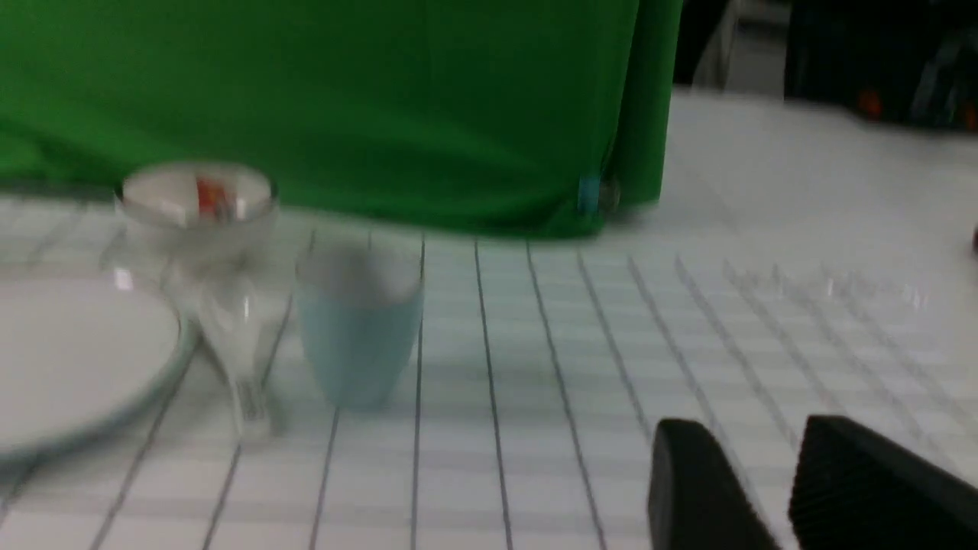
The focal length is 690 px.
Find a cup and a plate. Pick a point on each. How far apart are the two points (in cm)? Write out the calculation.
Cup: pixel (360, 335), depth ≈ 37.9 cm
Plate: pixel (77, 360), depth ≈ 41.3 cm
Gap in the image plane ≈ 17.5 cm
Depth gap = 41.3 - 37.9 = 3.4 cm
Straight-line distance = sqrt(gap in the image plane^2 + depth gap^2) = sqrt(17.5^2 + 3.4^2) = 17.8 cm
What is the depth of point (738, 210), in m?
0.817
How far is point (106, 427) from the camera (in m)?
0.378
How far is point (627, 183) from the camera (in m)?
0.696
